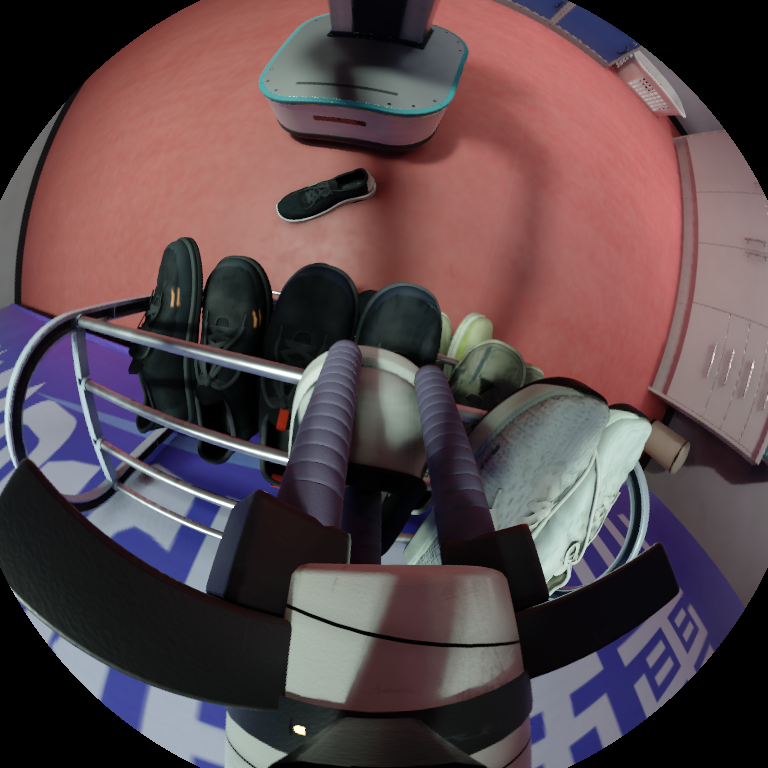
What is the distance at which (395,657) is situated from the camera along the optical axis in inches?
0.82

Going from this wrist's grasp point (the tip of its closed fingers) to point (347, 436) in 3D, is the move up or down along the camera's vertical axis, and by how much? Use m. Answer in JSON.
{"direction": "down", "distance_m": 0.017}

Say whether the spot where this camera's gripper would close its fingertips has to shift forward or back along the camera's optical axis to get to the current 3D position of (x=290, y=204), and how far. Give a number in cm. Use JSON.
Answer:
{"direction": "forward", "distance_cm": 42.6}

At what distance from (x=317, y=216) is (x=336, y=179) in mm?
126

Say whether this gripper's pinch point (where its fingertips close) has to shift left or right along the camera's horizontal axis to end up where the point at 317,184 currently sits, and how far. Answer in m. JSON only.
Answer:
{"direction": "left", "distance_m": 0.182}

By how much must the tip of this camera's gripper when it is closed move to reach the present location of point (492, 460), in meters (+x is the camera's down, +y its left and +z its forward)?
(0.056, -0.079, 0.025)

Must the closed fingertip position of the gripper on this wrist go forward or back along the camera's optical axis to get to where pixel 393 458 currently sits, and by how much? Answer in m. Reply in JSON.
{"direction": "back", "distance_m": 0.040}

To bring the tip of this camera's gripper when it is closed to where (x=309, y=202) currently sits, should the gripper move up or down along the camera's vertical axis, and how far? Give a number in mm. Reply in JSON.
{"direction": "up", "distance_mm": 502}

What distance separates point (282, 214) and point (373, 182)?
272 mm

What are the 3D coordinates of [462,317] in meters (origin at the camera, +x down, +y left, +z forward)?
(-0.214, -0.253, 0.781)

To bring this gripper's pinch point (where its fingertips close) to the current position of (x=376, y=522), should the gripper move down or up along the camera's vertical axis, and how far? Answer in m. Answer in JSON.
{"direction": "down", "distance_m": 0.057}

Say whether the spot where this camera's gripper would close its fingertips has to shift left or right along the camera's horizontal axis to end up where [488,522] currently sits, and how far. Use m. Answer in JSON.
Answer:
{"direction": "right", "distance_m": 0.030}

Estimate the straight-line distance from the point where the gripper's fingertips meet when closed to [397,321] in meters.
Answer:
0.176

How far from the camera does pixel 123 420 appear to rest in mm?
352

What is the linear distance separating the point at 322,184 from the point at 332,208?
0.085 metres

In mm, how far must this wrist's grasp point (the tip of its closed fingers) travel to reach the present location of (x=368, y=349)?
24

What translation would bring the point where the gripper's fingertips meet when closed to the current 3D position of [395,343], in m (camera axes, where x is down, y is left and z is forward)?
(-0.048, -0.016, 0.170)

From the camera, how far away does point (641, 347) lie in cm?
87.4

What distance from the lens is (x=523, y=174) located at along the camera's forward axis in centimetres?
59.2

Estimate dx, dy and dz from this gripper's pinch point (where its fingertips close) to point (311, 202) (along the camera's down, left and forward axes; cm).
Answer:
(-50.1, 19.9, 42.7)
